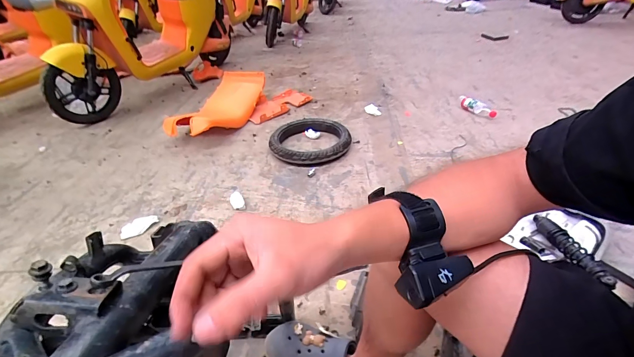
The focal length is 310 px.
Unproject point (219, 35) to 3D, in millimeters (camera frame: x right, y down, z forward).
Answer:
(-681, -999, 2140)

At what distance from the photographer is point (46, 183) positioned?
1.247 m

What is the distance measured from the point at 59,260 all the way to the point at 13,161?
836 millimetres

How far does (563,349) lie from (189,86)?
2242 millimetres

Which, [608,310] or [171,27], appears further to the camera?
[171,27]

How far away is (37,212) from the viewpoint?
1110 mm

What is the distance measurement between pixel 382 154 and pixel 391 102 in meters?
0.587

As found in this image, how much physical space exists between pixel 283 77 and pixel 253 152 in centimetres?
95.1

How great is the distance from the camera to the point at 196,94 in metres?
2.036

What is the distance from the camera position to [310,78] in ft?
7.144

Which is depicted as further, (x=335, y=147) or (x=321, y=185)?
(x=335, y=147)

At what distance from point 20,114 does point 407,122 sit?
88.90 inches

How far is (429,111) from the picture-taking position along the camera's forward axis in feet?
5.392

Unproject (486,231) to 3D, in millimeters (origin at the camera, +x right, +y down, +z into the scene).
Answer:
(164, 51, 297)

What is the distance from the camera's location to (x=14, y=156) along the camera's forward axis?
144.1cm

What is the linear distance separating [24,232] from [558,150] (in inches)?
56.66

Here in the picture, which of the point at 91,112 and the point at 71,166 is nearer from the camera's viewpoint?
the point at 71,166

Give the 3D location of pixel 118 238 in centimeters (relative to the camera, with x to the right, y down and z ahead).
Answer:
(-65.2, 19.6, 100.6)

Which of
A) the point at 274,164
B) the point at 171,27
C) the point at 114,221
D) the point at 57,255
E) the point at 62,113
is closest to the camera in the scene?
the point at 57,255

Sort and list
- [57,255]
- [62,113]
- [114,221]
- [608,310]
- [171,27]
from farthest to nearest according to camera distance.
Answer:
[171,27], [62,113], [114,221], [57,255], [608,310]

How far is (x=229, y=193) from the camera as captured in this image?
1.145 m

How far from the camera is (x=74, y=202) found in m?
1.143

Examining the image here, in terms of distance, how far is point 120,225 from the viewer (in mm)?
1045
